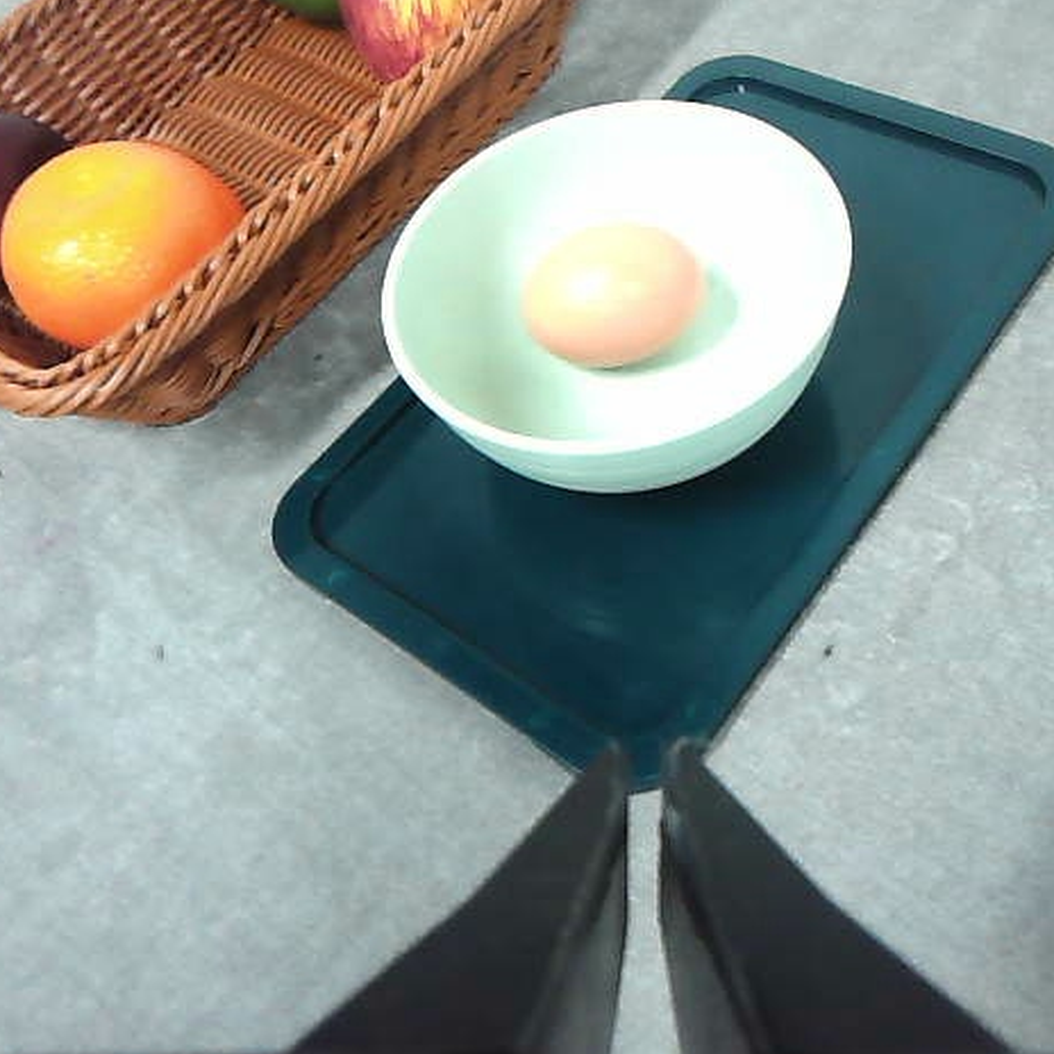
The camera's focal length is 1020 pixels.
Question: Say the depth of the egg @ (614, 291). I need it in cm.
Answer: 31 centimetres or so.

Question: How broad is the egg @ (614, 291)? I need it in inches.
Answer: 2 inches or so.

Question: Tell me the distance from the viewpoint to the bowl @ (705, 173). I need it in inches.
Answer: It's about 13 inches away.

